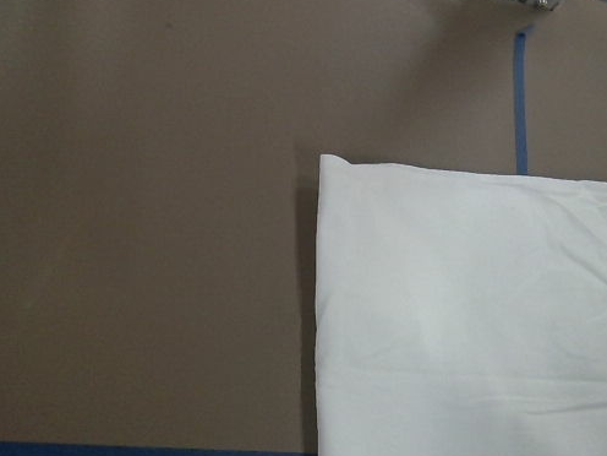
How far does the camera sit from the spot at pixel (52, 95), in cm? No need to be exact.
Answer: 37 cm.
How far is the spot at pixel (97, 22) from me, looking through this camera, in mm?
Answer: The depth is 391 mm.
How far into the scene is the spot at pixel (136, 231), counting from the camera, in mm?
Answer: Roughly 358 mm from the viewpoint.
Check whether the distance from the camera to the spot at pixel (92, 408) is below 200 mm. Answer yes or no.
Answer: no
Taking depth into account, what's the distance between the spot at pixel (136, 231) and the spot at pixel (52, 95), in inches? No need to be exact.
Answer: Estimated: 4 in.
